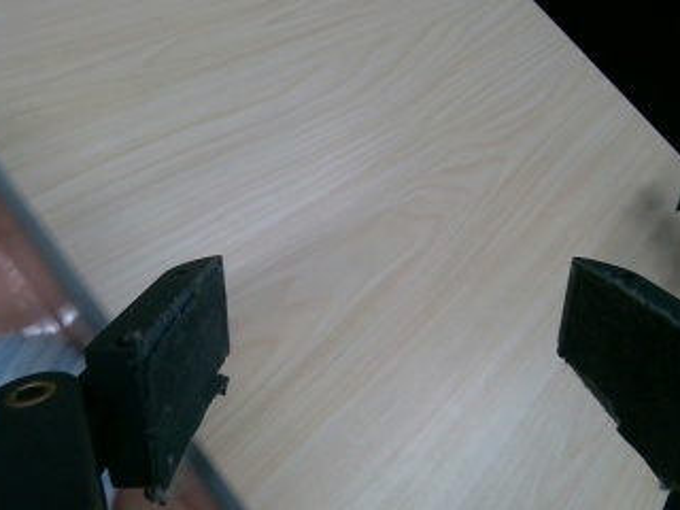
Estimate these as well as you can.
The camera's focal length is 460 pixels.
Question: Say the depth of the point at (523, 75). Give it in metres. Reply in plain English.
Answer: The point at (523, 75) sits 0.430 m from the camera.

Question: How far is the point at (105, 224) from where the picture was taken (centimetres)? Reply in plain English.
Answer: In camera coordinates, the point at (105, 224) has a depth of 24.2 cm.

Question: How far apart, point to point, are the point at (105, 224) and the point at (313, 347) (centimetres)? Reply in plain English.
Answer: A string stretched from the point at (105, 224) to the point at (313, 347) would measure 12.6 cm.

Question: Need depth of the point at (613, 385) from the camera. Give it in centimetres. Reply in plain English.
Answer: Along the camera's viewing axis, the point at (613, 385) is 8.0 cm out.

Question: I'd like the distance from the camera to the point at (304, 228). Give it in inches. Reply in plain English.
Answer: The camera is separated from the point at (304, 228) by 11.0 in.

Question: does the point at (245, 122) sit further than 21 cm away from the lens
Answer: yes

